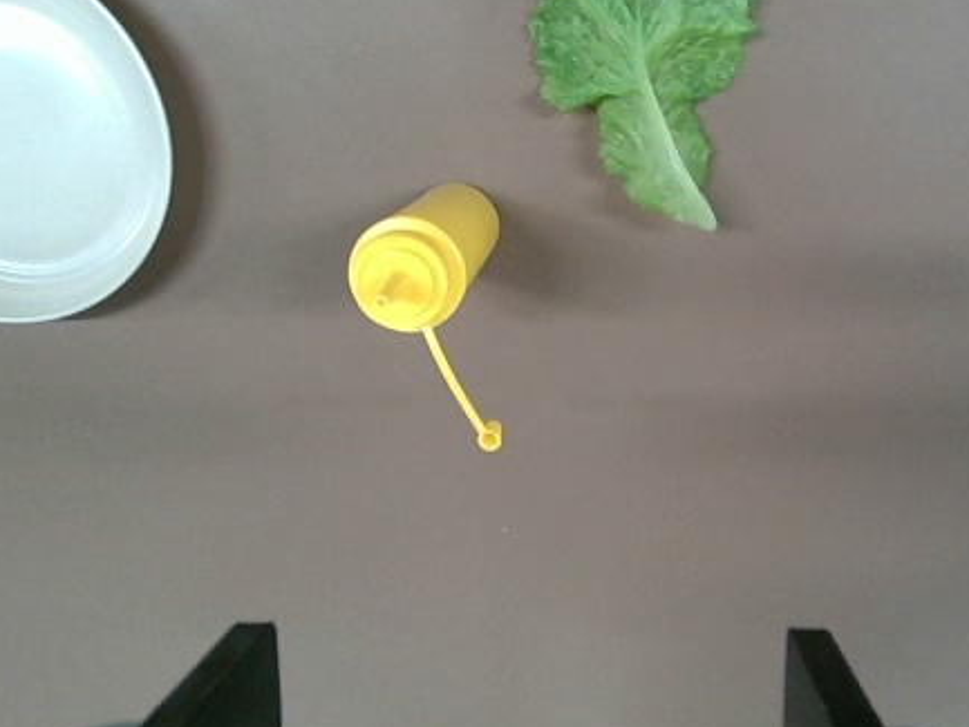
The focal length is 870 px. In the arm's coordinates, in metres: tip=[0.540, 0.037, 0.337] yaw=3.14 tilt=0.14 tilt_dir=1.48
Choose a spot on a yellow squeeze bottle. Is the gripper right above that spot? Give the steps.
Yellow squeeze bottle: pixel (415, 262)
Spot straight below the gripper: (578, 284)
Gap right in the image ≈ -0.060 m
Gap up in the image ≈ 0.040 m
Image right, in the arm's axes = (cos(yaw), sin(yaw)) = (cos(3.14), sin(3.14)) = (-1.000, 0.002)
Image up, in the arm's axes = (-sin(yaw), cos(yaw)) = (-0.002, -1.000)
Move = gap right * image right + gap up * image up = -0.060 * (-1.000, 0.002) + 0.040 * (-0.002, -1.000) = (0.060, -0.040) m
New position = tip + move = (0.540, 0.037) + (0.060, -0.040) = (0.600, -0.003) m
Length of the move = sqrt(0.060^2 + (-0.040)^2) = 0.072 m
Lined up (within 0.02 m)? 0.072 >= 0.02, so no
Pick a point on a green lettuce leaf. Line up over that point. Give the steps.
Green lettuce leaf: pixel (643, 25)
Spot straight below the gripper: (578, 284)
Gap right in the image ≈ 0.035 m
Gap up in the image ≈ 0.137 m
Image right, in the arm's axes = (cos(yaw), sin(yaw)) = (cos(3.14), sin(3.14)) = (-1.000, 0.002)
Image up, in the arm's axes = (-sin(yaw), cos(yaw)) = (-0.002, -1.000)
Move = gap right * image right + gap up * image up = 0.035 * (-1.000, 0.002) + 0.137 * (-0.002, -1.000) = (-0.035, -0.137) m
New position = tip + move = (0.540, 0.037) + (-0.035, -0.137) = (0.505, -0.100) m
Length of the move = sqrt((-0.035)^2 + (-0.137)^2) = 0.141 m
Lined up before moving (within 0.02 m)? 0.141 >= 0.02, so no
